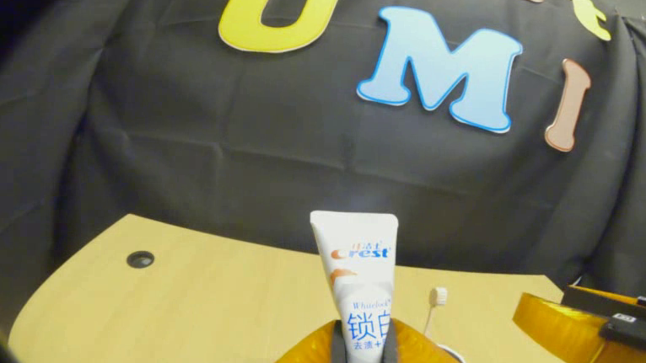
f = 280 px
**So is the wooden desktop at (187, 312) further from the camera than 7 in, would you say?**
Yes.

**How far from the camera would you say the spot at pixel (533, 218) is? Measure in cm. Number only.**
65.4

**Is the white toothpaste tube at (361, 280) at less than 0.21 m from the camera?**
Yes.

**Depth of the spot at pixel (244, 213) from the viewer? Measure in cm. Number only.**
76.1

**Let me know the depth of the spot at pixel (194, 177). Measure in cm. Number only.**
74.9

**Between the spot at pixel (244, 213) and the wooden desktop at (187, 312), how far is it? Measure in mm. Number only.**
429

